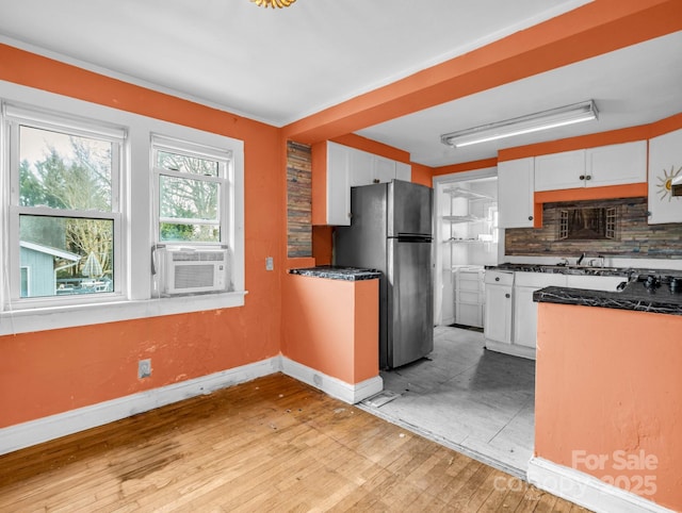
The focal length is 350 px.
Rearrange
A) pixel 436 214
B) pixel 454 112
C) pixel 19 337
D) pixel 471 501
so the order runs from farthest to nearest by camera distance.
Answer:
pixel 436 214 → pixel 454 112 → pixel 19 337 → pixel 471 501

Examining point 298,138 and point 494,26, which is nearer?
point 494,26

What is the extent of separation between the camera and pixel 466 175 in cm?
512

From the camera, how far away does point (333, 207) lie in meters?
3.59

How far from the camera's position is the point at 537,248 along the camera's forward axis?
4465 mm

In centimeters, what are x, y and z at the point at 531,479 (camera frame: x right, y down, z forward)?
(103, 121, 191)

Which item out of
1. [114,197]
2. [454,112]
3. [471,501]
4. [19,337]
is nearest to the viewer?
[471,501]

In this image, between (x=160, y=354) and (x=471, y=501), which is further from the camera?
(x=160, y=354)

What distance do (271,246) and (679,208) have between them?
3.87m

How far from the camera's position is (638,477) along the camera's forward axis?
1.63 m

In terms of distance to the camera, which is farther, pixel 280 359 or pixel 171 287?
pixel 280 359

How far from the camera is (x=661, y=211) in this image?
340cm

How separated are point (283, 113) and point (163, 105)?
101 centimetres

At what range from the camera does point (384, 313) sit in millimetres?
3535

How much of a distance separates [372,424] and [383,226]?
1797mm

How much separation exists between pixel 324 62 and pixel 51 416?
297 centimetres

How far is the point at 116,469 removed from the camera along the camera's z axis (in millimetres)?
2037

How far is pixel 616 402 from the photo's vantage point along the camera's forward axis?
66.4 inches

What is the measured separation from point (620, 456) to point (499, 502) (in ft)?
2.02

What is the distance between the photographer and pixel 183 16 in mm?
1896

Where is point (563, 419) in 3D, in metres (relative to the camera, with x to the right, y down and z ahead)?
(1.16, 0.85, 1.83)

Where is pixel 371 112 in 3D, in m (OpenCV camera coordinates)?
(0.24, -1.14, 2.79)

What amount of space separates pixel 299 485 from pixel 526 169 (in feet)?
13.3
